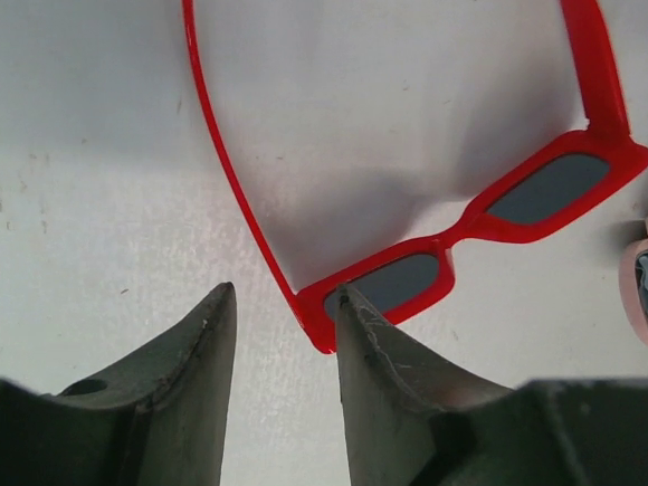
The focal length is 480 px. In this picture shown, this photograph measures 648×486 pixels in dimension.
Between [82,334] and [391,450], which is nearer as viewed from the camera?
[391,450]

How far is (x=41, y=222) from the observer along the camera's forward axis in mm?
156

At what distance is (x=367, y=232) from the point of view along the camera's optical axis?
0.209 meters

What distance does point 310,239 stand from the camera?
200 mm

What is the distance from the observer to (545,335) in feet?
0.992

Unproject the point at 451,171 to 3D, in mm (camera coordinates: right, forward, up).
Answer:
(54, 208, 30)

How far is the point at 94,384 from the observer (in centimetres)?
7.3

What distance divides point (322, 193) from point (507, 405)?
15.6 cm

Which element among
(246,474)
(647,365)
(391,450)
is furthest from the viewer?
(647,365)

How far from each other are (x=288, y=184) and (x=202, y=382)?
0.354 ft

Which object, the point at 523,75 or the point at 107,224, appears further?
the point at 523,75

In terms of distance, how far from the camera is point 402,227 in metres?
0.215

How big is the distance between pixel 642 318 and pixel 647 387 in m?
0.277

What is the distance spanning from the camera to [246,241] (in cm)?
19.0

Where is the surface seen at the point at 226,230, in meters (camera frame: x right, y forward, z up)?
(-0.038, 0.184, 0.005)

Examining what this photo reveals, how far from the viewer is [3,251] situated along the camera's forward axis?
0.515 ft

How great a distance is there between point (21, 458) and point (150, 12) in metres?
0.134
